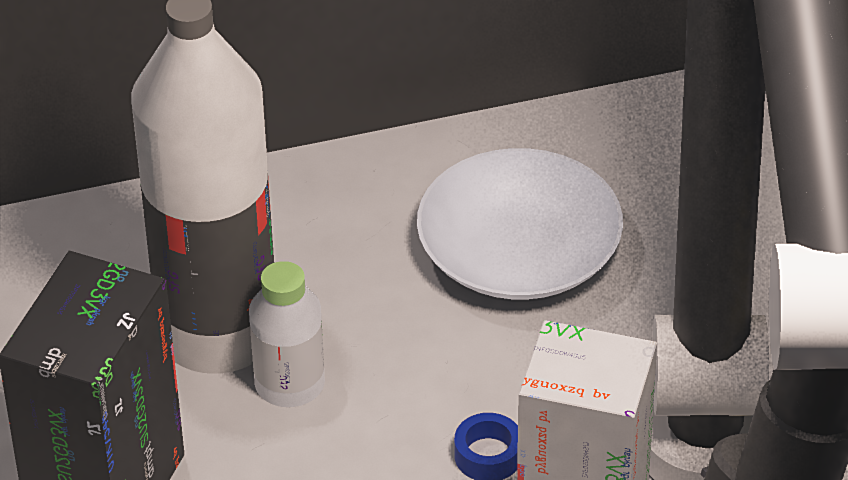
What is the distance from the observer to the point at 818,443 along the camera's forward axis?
1.688 m

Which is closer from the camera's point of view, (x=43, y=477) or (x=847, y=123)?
(x=847, y=123)

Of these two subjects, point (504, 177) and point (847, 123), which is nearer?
point (847, 123)

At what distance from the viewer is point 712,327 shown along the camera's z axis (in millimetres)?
2037

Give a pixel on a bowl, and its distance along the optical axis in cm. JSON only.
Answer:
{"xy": [519, 223], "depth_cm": 230.5}

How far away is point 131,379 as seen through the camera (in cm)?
201.7

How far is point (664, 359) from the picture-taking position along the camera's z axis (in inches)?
80.90

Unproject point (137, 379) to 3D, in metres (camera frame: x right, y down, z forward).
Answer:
(-0.188, 0.092, 2.028)

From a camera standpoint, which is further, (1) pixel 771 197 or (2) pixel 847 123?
(1) pixel 771 197

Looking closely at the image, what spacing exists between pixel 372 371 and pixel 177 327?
0.143 m

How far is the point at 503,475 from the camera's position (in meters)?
2.135

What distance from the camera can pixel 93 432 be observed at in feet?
6.561

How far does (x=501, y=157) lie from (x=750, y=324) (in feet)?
1.077

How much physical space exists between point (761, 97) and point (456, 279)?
358mm

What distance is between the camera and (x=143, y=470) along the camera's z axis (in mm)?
2085

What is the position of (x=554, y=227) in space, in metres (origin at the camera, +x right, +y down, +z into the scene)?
(0.097, -0.009, 2.302)

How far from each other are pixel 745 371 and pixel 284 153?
0.474 m

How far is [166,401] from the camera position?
2.092 metres
